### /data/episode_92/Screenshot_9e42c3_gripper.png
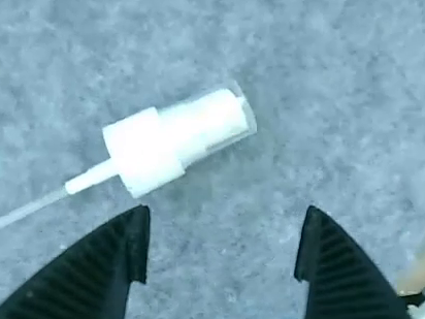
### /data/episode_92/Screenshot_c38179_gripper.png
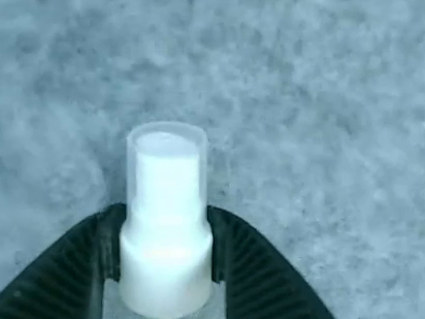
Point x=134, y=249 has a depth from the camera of 11cm.
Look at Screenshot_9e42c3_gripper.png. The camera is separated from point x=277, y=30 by 14cm.
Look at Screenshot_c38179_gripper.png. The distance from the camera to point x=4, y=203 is 13cm.
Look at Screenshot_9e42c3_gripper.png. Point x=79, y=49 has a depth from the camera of 13cm.
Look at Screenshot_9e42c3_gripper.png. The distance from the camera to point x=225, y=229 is 17cm.
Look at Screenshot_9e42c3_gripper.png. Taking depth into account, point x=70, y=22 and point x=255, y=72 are 6cm apart.
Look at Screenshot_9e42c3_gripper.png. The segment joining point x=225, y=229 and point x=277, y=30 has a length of 8cm.
